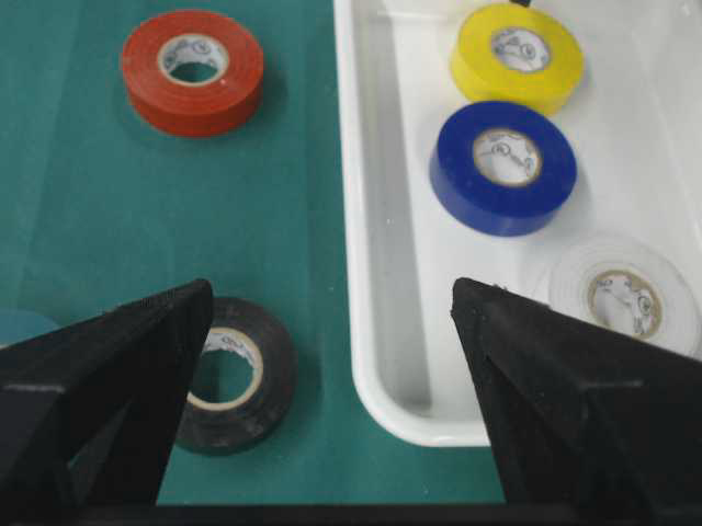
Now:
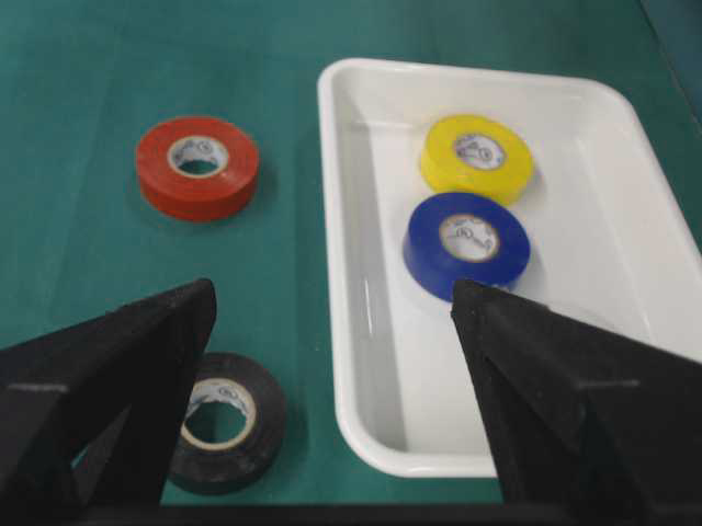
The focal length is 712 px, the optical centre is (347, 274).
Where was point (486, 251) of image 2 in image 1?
[526, 171]
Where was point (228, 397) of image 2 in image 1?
[233, 345]
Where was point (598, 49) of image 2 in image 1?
out of view
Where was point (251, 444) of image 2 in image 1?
[258, 403]
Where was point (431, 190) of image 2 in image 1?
[464, 98]
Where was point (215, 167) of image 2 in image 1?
[214, 71]
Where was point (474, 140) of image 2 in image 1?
[515, 35]
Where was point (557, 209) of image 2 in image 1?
[607, 118]
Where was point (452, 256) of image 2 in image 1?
[486, 180]
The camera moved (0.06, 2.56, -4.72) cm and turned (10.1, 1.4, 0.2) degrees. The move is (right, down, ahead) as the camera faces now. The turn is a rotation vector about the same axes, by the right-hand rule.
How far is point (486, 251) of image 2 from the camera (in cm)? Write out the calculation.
Match in image 1: (526, 171)
Lens distortion: small
With the camera's turn undone = (526, 171) rotated by (-10.1, -1.4, -0.2) degrees = (506, 297)
Shift in y = 297 - 251 = 46 px
Pixels from centre = 297 - 274 = 23 px
Depth = (focal length * move down - pixels from centre * move ahead) / shift = (712 * 2.56 - 23 * (-4.72)) / 46 = (1822.72 - (-108.56)) / 46 = 1931.28 / 46 = 42.0 cm
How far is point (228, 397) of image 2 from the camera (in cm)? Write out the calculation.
Match in image 1: (233, 345)
Lens distortion: small
With the camera's turn undone = (233, 345) rotated by (-10.1, -1.4, -0.2) degrees = (211, 476)
Shift in y = 476 - 397 = 79 px
Pixels from centre = 476 - 274 = 202 px
Depth = (focal length * move down - pixels from centre * move ahead) / shift = (712 * 2.56 - 202 * (-4.72)) / 79 = (1822.72 - (-953.44)) / 79 = 2776.16 / 79 = 35.1 cm
